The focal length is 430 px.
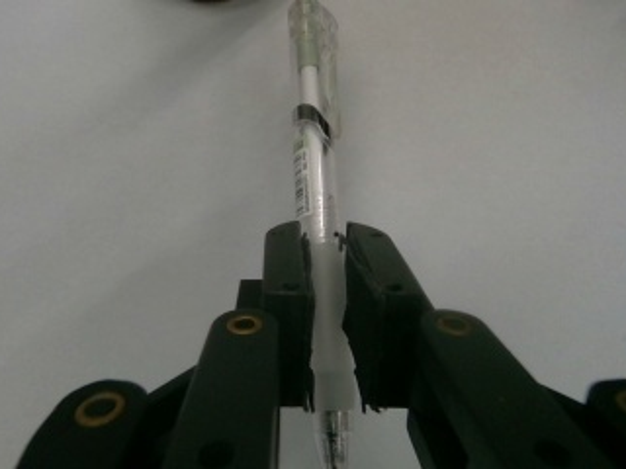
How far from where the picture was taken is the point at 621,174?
0.174 meters

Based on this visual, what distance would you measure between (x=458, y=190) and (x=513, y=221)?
22 millimetres

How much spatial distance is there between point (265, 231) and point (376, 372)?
80 mm

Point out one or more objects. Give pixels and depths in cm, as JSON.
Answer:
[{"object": "pen", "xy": [313, 167], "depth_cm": 9.8}]

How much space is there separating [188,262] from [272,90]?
0.077 meters

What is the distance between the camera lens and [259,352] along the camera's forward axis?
0.211 feet

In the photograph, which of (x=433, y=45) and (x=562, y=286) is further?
(x=433, y=45)

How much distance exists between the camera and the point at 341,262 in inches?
3.68

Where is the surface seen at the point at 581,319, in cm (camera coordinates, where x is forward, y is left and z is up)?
(15.1, -9.1, -2.9)

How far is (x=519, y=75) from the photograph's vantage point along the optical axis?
18.6cm

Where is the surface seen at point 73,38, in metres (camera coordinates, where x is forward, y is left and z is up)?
(0.167, 0.099, 0.081)

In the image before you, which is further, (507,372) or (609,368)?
(609,368)

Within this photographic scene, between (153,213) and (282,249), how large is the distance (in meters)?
0.075

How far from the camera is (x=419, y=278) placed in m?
0.149

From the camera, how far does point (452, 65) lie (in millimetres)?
184

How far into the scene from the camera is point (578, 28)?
7.89 inches

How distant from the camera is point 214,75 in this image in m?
0.168

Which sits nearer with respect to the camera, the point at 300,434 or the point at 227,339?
the point at 227,339
